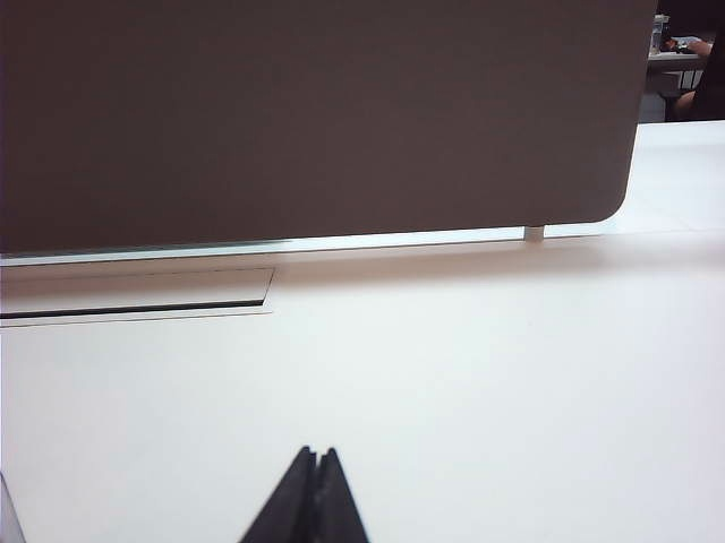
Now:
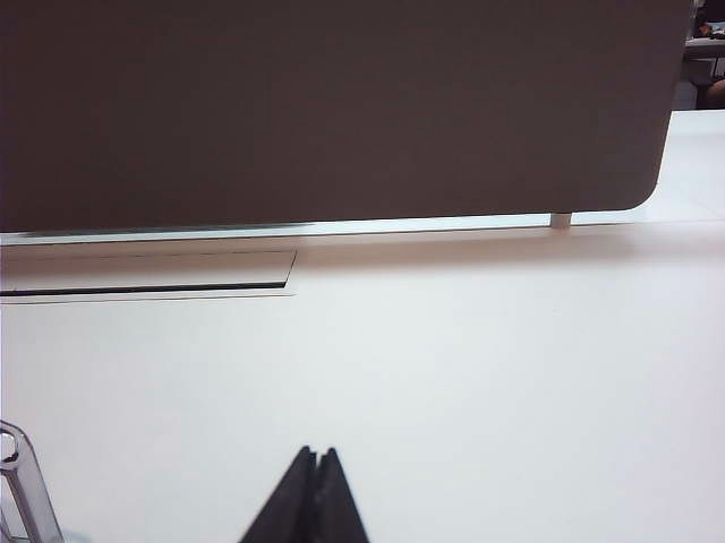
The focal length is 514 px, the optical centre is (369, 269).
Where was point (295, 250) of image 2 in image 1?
[272, 268]
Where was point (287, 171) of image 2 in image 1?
[262, 188]
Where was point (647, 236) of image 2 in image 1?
[618, 247]
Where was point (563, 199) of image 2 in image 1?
[537, 212]
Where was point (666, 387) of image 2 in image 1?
[643, 395]
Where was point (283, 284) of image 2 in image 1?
[261, 302]
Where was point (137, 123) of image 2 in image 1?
[108, 142]
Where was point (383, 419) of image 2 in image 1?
[365, 437]
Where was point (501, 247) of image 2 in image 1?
[477, 260]
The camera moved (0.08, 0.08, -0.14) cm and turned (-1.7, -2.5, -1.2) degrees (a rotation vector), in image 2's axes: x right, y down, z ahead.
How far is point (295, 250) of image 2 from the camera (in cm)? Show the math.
Match in image 1: (272, 268)
Lens distortion: small
Without the rotation = (272, 268) rotated by (1.7, 2.5, 1.2) degrees = (295, 251)
Parallax in y = 251 - 250 = 1 px, too small to triangulate
Estimated depth ≈ 61.4 cm
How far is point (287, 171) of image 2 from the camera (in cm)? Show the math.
Match in image 1: (262, 188)
Lens distortion: small
Without the rotation = (262, 188) rotated by (1.7, 2.5, 1.2) degrees = (287, 171)
Parallax in x = 287 - 287 = 0 px, too small to triangulate
Estimated depth ≈ 59.9 cm
